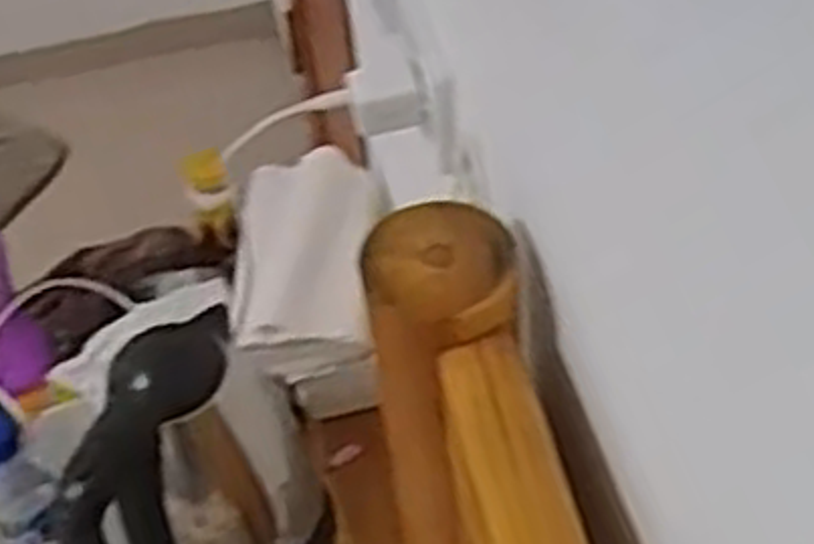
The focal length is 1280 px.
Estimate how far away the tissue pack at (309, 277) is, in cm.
112.7
